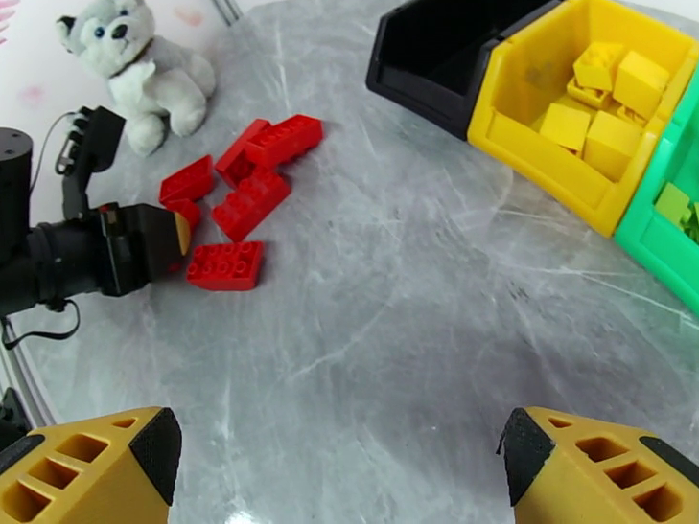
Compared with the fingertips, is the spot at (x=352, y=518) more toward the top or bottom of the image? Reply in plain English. The spot at (x=352, y=518) is nearer the bottom of the image than the fingertips.
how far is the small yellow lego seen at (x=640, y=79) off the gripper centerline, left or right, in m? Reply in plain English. From here, 0.207 m right.
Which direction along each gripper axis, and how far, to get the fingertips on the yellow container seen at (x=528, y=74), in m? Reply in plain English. 0.132 m right, 0.074 m up and 0.210 m forward to reach the yellow container seen at (x=528, y=74).
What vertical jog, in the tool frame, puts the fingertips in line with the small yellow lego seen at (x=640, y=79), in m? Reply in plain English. Move 0.089 m up.
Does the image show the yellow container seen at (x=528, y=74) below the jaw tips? No.
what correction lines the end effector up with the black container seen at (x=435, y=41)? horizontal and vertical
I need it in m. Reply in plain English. Move 0.089 m right and 0.090 m up to align with the black container seen at (x=435, y=41).
